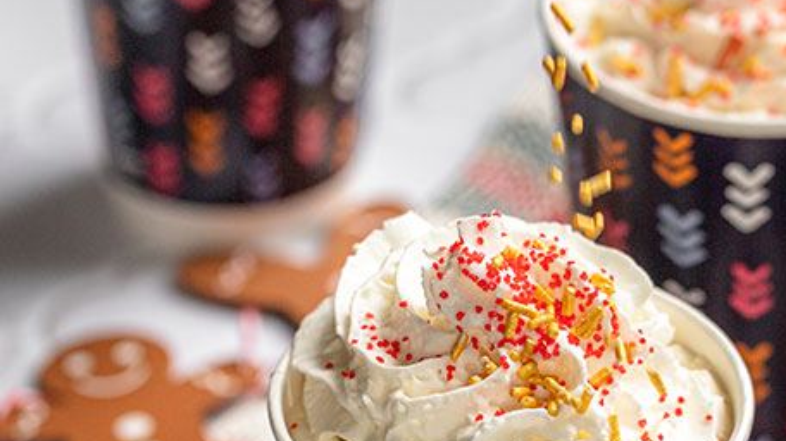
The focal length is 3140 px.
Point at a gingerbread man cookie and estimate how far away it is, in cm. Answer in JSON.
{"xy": [281, 273], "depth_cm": 79.0}
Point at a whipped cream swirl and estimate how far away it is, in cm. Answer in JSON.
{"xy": [500, 379], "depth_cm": 55.3}
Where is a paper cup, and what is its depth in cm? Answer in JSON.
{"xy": [781, 238], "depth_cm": 64.9}
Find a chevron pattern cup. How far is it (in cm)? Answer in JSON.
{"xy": [226, 0], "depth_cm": 77.2}
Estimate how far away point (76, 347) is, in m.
0.763
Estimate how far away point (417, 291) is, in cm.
56.8
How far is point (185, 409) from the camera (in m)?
0.743
